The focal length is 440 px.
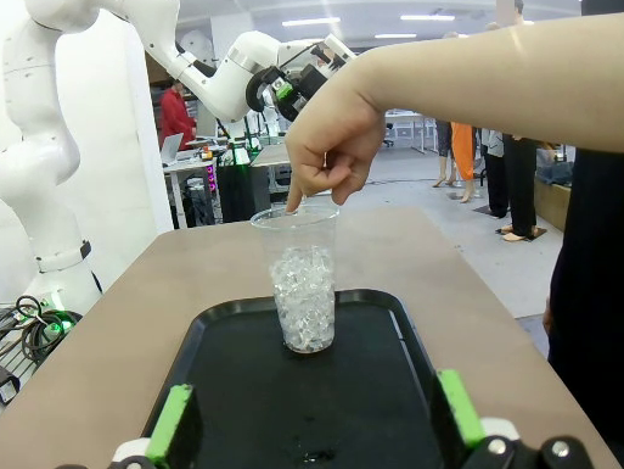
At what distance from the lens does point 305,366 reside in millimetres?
432

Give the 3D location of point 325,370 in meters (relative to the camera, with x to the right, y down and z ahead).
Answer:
(0.014, 0.133, 0.420)

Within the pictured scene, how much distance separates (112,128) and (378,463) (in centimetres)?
178.0

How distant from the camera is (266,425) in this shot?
0.352 metres

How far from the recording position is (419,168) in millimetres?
5464

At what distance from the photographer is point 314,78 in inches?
23.47

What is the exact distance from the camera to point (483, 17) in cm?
544.2

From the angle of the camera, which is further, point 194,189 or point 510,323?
point 194,189

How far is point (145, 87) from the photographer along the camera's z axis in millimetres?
1845

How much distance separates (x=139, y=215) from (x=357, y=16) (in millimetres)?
4665

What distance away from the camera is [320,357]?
44.5cm

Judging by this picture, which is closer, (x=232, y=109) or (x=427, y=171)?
(x=232, y=109)

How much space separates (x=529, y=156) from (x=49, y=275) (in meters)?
3.095

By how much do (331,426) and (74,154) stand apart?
76.5 cm

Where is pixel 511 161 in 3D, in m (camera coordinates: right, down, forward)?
(1.460, -0.534, 2.995)

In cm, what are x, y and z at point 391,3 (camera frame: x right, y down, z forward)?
(109.5, -305.2, 528.8)

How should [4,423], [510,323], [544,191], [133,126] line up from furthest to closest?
[544,191] > [133,126] > [510,323] > [4,423]

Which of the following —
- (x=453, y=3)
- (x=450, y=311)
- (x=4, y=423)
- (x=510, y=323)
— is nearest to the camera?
(x=4, y=423)

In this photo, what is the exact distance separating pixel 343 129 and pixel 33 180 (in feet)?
1.992

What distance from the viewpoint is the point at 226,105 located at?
773 mm

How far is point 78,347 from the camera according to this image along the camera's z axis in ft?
1.666

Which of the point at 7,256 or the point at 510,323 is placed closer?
the point at 510,323

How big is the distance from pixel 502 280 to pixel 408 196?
2.133m
